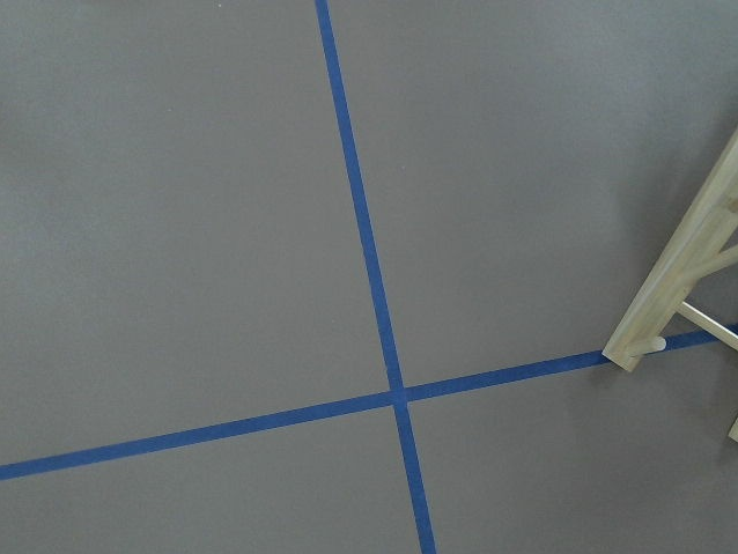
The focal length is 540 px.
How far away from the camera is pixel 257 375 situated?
1.272ft

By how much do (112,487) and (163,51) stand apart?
340 mm

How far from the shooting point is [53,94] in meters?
0.436

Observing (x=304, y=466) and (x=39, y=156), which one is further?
(x=39, y=156)

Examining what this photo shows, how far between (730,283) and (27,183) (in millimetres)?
541

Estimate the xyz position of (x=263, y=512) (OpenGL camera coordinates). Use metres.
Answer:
(-0.073, -0.163, -0.369)

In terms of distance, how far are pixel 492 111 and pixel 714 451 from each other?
0.967 ft

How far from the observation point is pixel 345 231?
1.337 feet

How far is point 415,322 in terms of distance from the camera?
0.393 metres

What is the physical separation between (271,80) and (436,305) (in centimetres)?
22.5

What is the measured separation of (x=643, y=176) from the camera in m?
0.412

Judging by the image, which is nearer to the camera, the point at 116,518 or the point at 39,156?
the point at 116,518

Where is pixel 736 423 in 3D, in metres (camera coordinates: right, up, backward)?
(0.256, -0.103, -0.372)

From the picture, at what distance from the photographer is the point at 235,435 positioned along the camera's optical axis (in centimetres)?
38.0

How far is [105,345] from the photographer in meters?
0.395

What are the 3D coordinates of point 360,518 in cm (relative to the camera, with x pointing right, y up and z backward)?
(-0.6, -16.6, -36.7)

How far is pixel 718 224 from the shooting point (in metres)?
0.366

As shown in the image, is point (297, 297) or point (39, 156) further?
point (39, 156)

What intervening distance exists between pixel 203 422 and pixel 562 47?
0.403 meters

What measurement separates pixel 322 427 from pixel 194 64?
0.306 metres

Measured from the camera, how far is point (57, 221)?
41.4 cm
